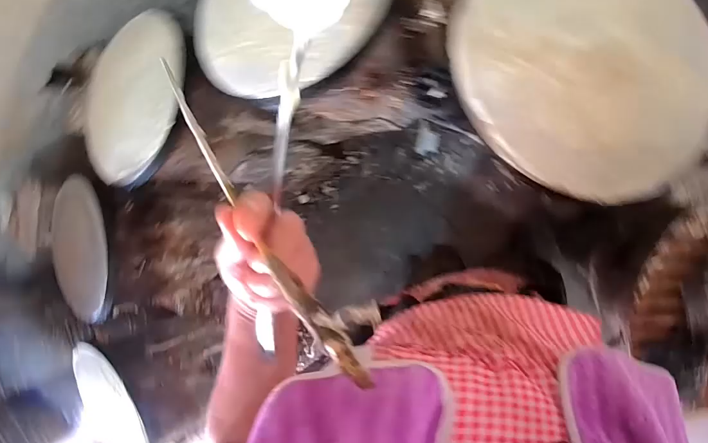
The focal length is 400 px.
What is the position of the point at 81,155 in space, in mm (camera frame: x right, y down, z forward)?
(-962, -203, 1128)

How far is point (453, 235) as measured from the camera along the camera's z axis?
128.7cm

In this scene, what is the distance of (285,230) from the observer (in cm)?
27.9

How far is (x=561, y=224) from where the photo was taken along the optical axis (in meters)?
1.035

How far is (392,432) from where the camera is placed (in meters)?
0.187

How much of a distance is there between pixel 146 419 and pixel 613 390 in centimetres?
128.6

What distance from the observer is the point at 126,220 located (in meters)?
0.909

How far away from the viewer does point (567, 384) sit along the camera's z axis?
0.797 feet

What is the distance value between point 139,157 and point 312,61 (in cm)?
45.6

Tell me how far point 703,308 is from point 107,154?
1208 mm

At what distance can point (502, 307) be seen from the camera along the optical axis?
0.365 metres

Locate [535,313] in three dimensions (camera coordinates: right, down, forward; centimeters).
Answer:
(17.3, 9.2, 34.8)

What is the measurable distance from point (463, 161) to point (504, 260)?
35.3 centimetres

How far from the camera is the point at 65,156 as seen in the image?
1.119m

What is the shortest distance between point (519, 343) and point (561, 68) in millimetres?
333

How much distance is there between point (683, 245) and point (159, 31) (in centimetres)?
104.1

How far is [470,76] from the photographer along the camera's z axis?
474 mm

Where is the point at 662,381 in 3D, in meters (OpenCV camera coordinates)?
(0.250, 0.142, 0.235)
